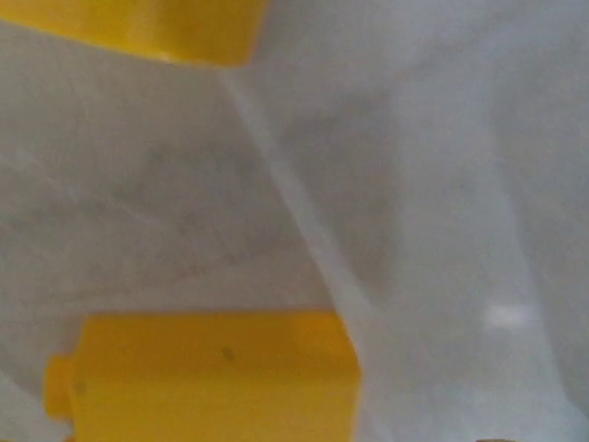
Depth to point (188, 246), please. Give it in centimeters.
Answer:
8.3
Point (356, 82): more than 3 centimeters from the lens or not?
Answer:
yes
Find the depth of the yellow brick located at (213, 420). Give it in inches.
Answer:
3.0
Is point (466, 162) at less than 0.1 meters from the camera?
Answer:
yes
